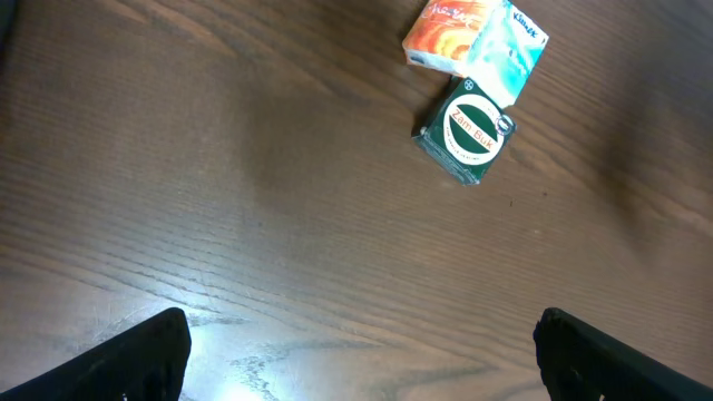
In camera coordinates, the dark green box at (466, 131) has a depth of 0.29m.
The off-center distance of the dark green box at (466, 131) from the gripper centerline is 0.08m to the right.
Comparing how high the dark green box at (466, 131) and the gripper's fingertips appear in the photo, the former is higher.
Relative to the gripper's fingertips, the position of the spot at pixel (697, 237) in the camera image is higher.
